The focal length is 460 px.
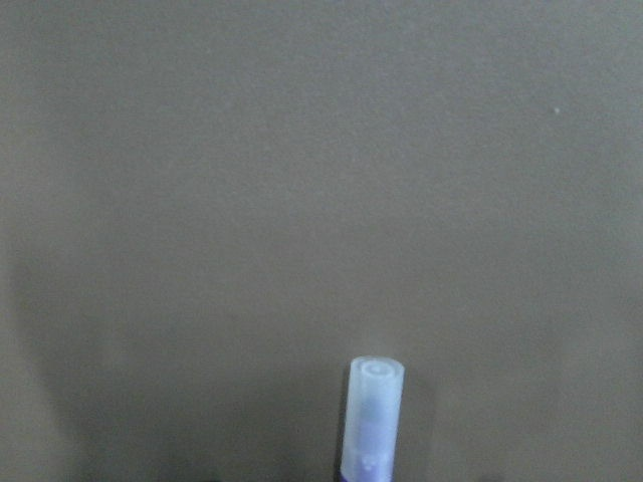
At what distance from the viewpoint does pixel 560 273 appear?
0.14 m

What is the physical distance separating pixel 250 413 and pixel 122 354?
0.140ft

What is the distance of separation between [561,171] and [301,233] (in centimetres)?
7.6

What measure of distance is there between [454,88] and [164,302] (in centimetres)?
10.3

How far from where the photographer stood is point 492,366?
142 millimetres

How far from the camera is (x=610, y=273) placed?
0.453 feet

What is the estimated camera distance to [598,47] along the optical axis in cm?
12.6

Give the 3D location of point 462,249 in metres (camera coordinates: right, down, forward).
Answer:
(0.041, 0.003, 0.136)

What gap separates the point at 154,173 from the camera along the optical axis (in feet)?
0.43

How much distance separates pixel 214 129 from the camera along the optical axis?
128 millimetres

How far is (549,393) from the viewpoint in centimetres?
14.4

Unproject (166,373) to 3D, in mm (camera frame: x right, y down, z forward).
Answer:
(-47, 40, 140)

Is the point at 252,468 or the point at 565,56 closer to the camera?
the point at 565,56

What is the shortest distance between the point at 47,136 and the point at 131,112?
0.95 inches

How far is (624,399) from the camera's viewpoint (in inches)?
5.73

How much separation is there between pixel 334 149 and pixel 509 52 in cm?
5.4

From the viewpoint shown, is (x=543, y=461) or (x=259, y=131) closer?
(x=259, y=131)

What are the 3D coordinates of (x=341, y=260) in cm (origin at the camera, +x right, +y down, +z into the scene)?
(0.5, 0.6, 13.6)

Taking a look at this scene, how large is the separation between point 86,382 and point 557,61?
164 millimetres

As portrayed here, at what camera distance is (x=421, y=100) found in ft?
0.42
